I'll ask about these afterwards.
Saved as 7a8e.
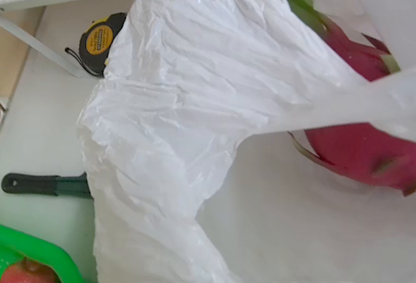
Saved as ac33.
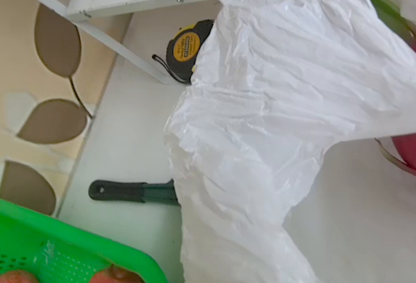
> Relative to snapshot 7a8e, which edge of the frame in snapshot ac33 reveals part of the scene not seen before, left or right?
left
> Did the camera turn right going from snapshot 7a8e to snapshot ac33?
no
